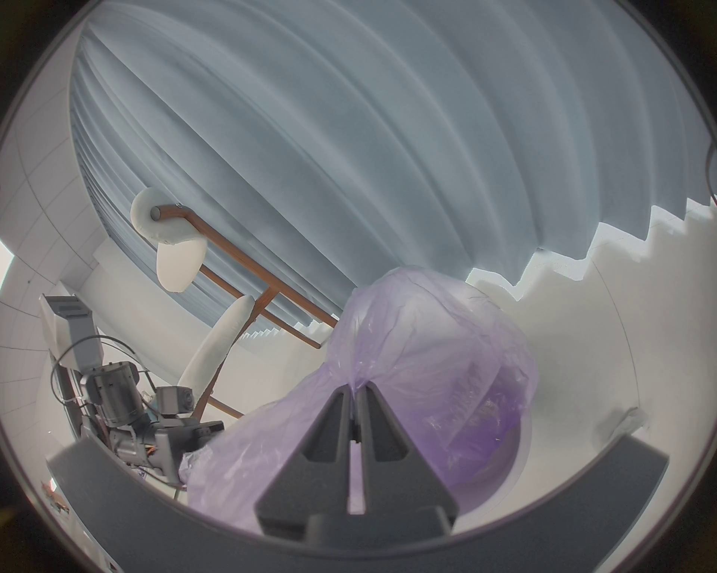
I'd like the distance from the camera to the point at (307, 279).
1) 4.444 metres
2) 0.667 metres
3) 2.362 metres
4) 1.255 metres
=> 2
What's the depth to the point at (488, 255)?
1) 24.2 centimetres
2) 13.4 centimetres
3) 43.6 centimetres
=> 3
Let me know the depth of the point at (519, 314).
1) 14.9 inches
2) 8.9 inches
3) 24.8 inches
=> 1
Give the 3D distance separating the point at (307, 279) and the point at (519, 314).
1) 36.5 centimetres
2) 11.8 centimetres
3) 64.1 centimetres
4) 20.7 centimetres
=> 3
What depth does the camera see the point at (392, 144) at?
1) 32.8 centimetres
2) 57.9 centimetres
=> 1
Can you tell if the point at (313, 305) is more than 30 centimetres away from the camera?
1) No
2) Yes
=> 2
